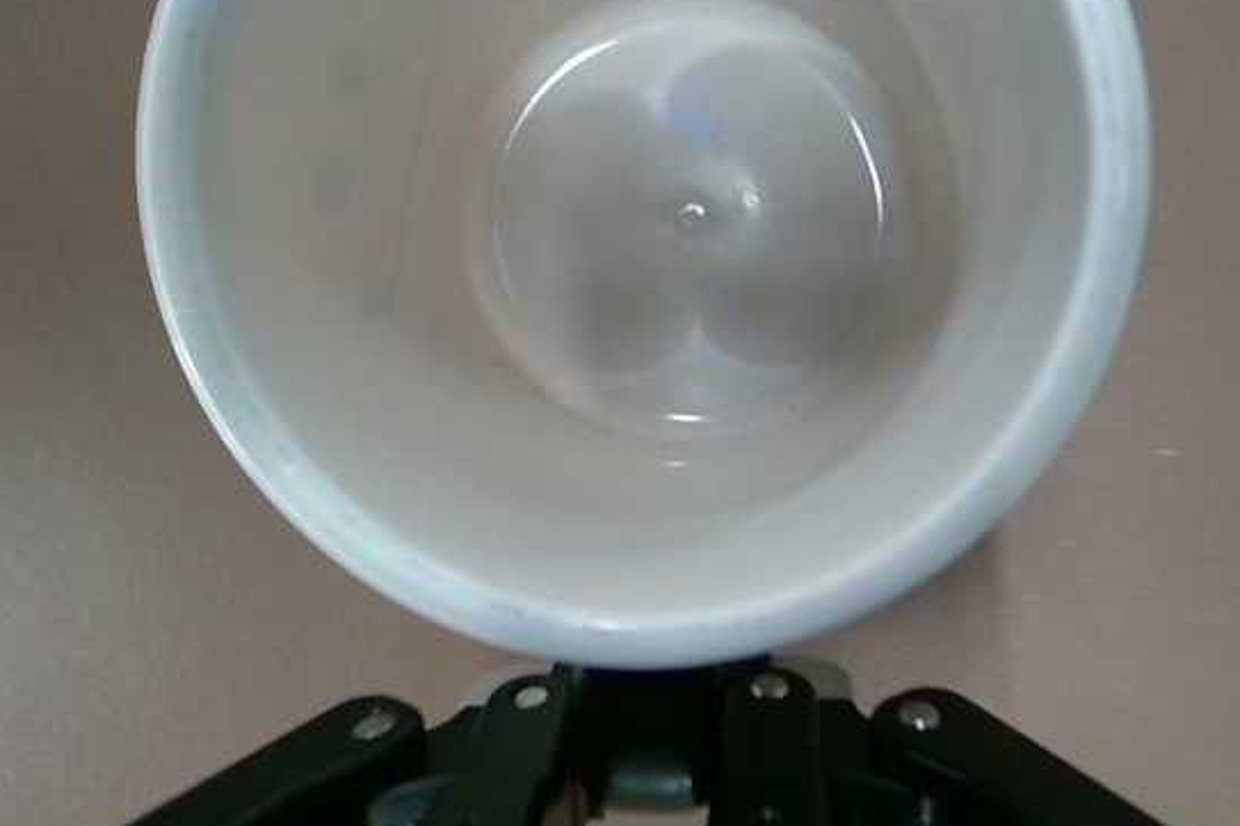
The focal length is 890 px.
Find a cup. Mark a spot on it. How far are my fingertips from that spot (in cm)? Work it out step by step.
Where the fingertips would meet: pixel (675, 619), depth ≈ 16.4 cm
Cup: pixel (645, 144), depth ≈ 17.0 cm
Ahead = object depth − fingertip depth = 17.0 − 16.4 = 0.6 cm
Right of the fingertips ≈ -0.6 cm
Down from the fingertips ≈ -8.9 cm
Straight-line distance = √(ahead² + right² + down²) = √(0.6² + (-0.6)² + (-8.9)²) = 8.9 cm
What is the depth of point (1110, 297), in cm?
10.1
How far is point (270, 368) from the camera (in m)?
0.111
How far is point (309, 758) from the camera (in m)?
0.103
